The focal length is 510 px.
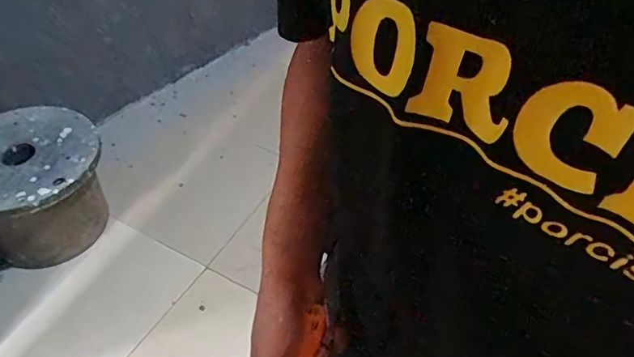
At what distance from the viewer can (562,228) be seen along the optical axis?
0.247m

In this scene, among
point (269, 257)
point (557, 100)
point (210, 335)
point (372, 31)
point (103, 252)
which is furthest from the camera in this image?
point (103, 252)

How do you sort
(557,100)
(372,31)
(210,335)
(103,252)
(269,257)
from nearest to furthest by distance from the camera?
(557,100)
(372,31)
(269,257)
(210,335)
(103,252)

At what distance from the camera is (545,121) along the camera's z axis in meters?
0.224

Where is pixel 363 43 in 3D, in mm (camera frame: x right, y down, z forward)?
(25, -72, 272)

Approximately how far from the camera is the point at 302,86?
1.614 ft

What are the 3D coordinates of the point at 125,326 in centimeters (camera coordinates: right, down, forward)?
(-63.6, 49.1, 165.0)

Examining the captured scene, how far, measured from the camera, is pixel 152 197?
6.396 ft

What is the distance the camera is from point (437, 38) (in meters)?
0.235

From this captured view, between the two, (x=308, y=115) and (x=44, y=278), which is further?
(x=44, y=278)

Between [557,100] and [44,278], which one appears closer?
[557,100]

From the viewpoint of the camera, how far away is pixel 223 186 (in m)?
2.167

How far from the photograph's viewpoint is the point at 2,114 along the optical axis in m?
1.606

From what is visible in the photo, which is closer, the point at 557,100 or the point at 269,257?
the point at 557,100

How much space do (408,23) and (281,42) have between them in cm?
241.3

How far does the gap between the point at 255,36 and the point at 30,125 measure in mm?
1361

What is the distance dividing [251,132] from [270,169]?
19.4cm

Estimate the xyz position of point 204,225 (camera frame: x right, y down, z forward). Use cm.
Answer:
(-46.9, 19.5, 208.5)

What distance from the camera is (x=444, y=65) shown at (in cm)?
24.3

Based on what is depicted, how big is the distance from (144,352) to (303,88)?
1.230 metres

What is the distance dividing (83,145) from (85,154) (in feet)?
0.107

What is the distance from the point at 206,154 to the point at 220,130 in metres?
0.146

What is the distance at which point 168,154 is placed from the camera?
6.966 ft
